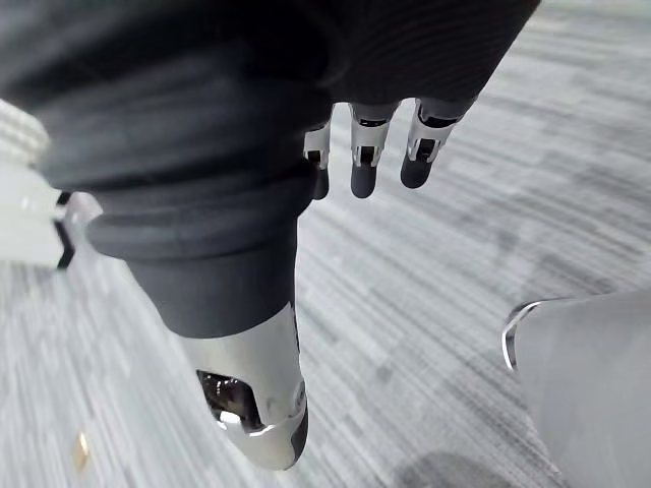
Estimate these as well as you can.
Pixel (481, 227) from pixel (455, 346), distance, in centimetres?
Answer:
Estimated: 23.9 centimetres.
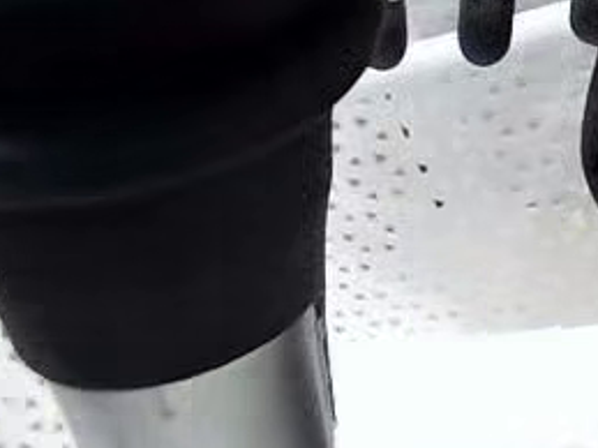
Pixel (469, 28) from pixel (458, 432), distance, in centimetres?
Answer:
Estimated: 15.6 centimetres.
